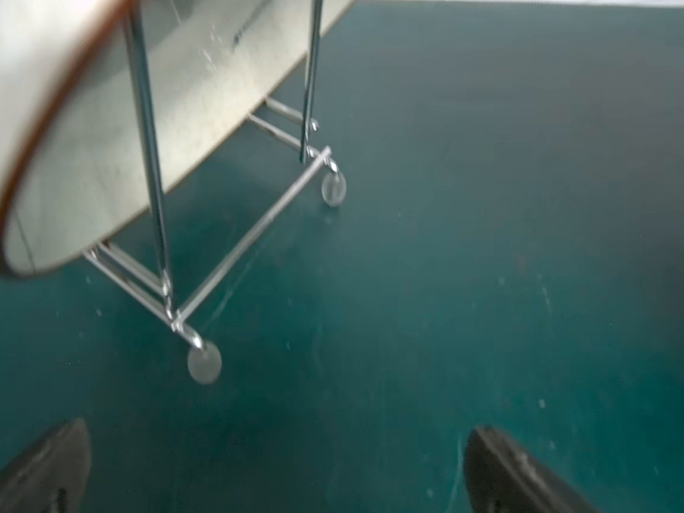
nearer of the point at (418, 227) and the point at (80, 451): The point at (80, 451).
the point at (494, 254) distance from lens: 22.4 cm.
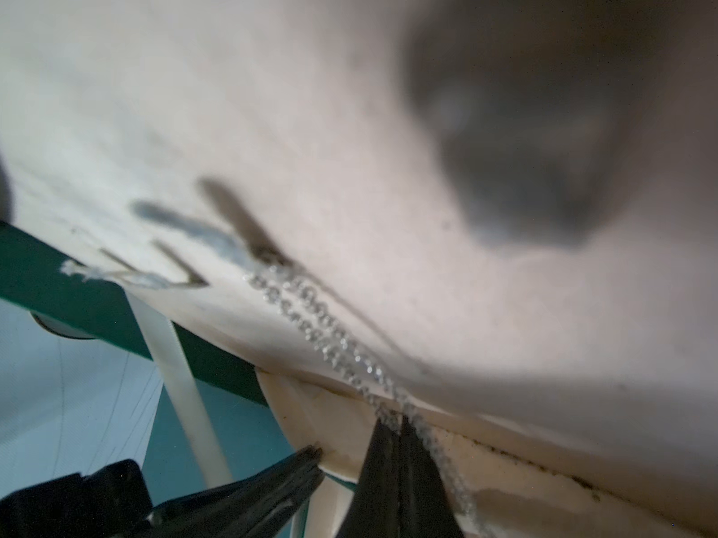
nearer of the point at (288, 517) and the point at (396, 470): The point at (396, 470).
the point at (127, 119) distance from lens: 4.2 cm.
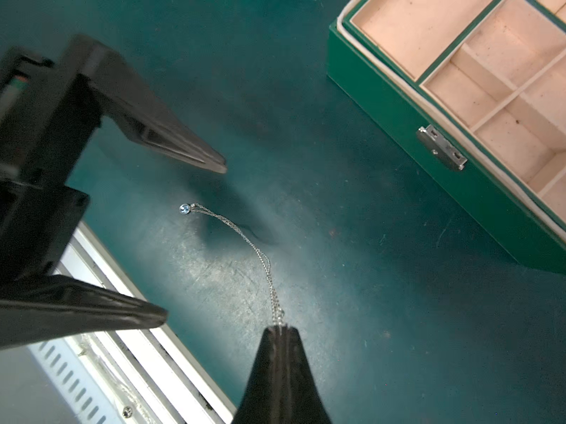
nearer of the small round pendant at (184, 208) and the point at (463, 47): The point at (463, 47).
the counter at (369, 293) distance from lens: 21.9 cm.
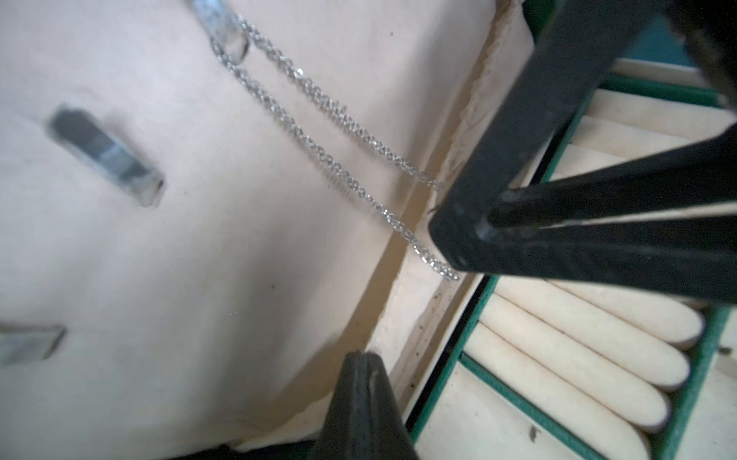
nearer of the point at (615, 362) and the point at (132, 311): The point at (132, 311).
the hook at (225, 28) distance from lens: 6.4 cm.
